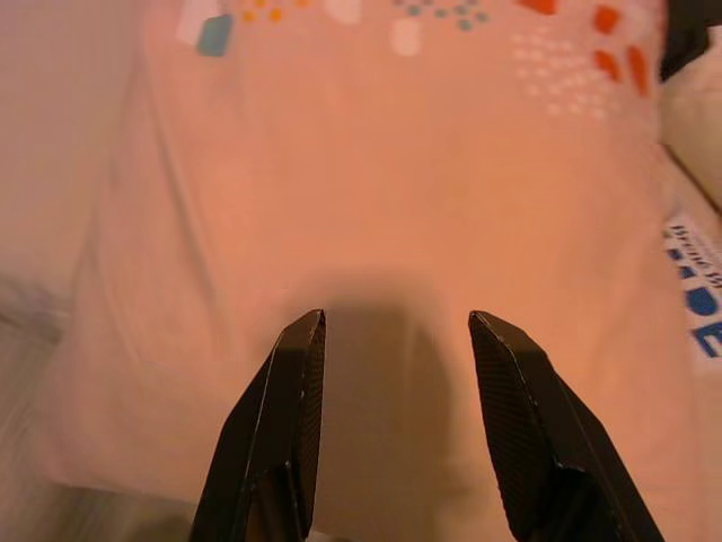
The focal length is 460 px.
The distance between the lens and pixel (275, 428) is 0.075 m.
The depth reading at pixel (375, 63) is 0.242 m.
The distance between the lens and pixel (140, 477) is 0.240 m.
